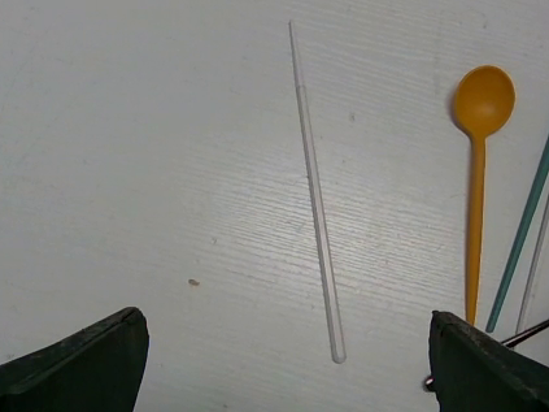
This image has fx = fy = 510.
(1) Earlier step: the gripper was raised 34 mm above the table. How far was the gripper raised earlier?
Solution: It was raised 34 mm.
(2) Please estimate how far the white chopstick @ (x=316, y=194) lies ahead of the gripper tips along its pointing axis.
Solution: around 16.5 cm
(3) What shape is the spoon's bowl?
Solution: The spoon's bowl is a rounded oval.
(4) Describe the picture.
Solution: A pale, thin stick lies on a white surface between two dark gripper fingers, with an orange spoon, a teal stick, another pale stick and a partly hidden metal object to the right.
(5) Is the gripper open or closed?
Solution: It is open.
